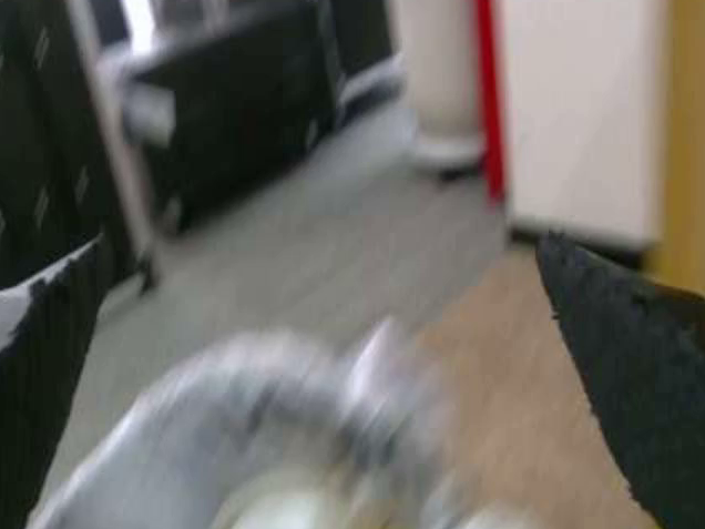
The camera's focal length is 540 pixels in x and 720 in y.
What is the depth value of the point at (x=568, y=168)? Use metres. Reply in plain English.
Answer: Close to 1.040 m.
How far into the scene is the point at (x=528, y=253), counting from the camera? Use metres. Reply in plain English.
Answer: Approximately 1.064 m.
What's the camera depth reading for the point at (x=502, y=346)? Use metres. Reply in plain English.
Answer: Close to 0.877 m.
